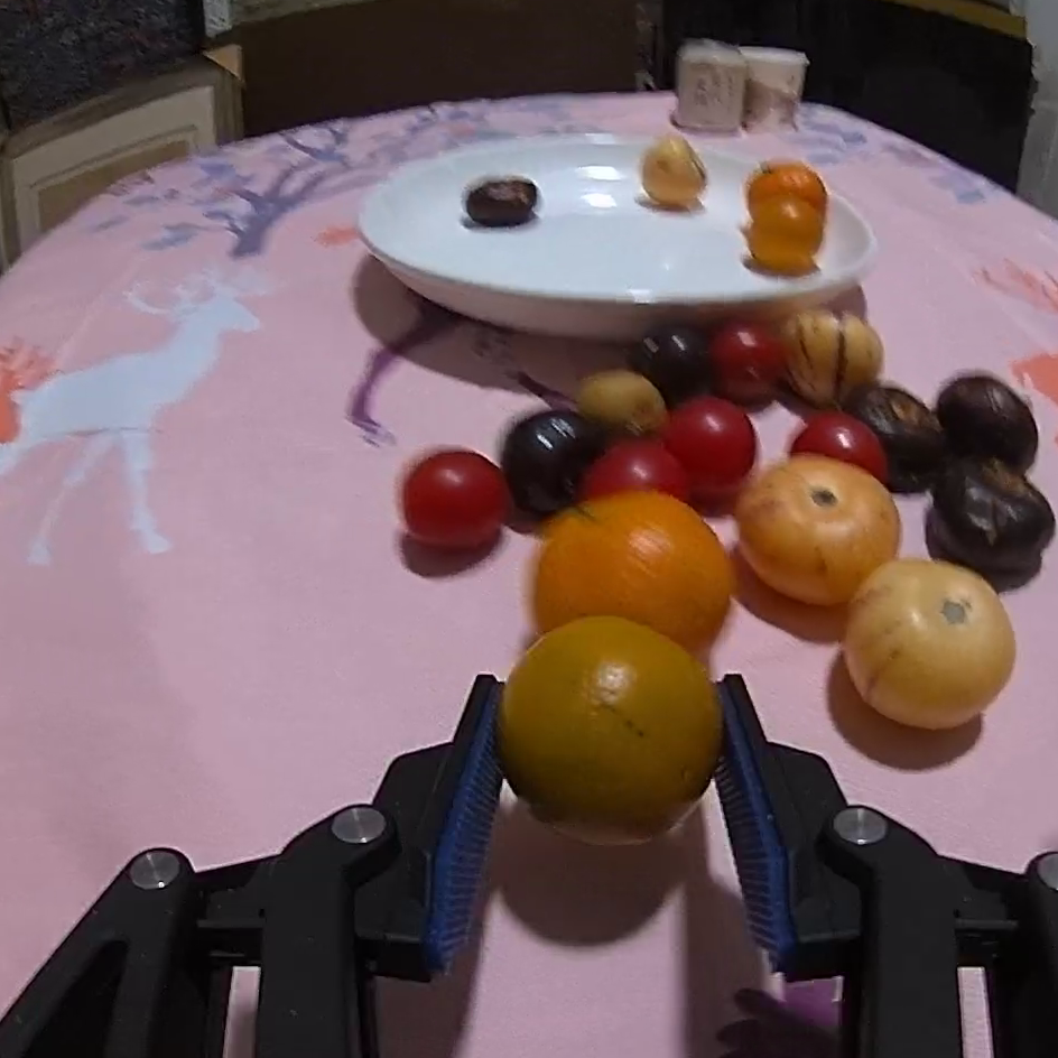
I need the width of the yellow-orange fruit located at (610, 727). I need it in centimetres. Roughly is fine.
~3 cm
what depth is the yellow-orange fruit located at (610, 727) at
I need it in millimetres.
~95 mm
